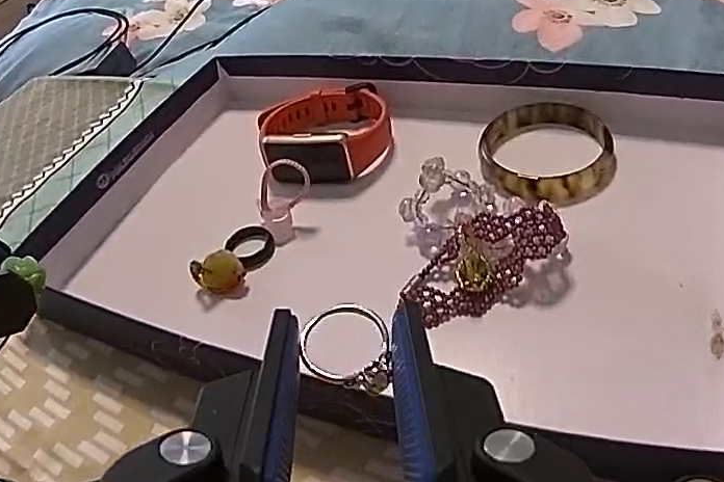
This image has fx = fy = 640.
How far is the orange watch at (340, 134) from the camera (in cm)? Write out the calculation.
Physical size: about 6.2 cm
Edges: (260, 148), (391, 126)
Apparent size = sqrt((391 - 260)^2 + (148 - 126)^2) = 133 px
Depth = focal length * physical size / apparent size = 640 * 6.2 / 133 = 29.8 cm
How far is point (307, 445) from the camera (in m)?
0.196
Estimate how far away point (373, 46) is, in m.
0.542
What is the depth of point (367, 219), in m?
0.276
